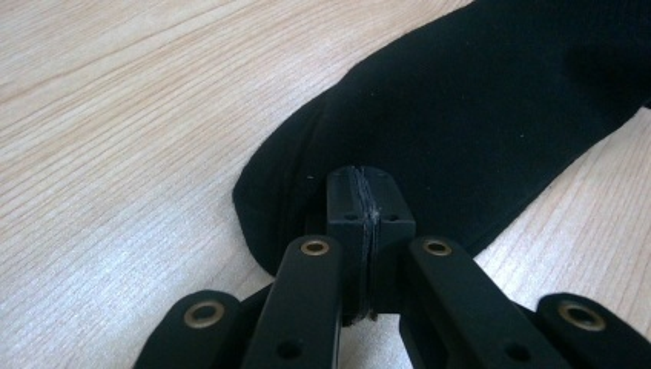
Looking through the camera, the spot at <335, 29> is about 15.0 cm away.
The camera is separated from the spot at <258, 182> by 9.9 cm.
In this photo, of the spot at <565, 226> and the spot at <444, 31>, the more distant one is the spot at <444, 31>.
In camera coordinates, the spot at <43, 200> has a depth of 10.7 cm.
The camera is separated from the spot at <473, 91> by 13.3 cm.
